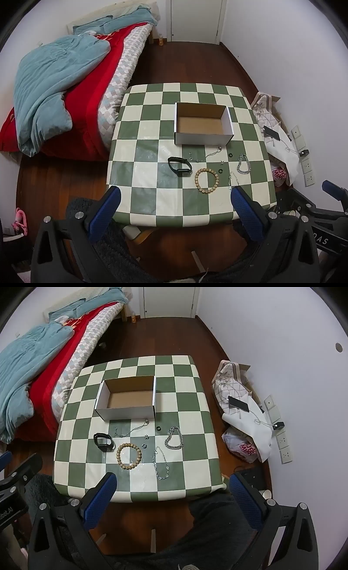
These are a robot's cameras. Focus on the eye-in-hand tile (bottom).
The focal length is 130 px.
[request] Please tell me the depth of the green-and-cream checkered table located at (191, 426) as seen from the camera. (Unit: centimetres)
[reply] 42 centimetres
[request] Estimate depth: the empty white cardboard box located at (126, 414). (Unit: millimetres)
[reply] 383 millimetres
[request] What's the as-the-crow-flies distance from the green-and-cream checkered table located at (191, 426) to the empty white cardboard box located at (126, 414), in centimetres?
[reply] 20 centimetres
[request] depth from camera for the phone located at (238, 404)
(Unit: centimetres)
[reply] 75 centimetres
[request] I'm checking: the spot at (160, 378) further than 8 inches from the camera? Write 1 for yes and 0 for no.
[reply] 1
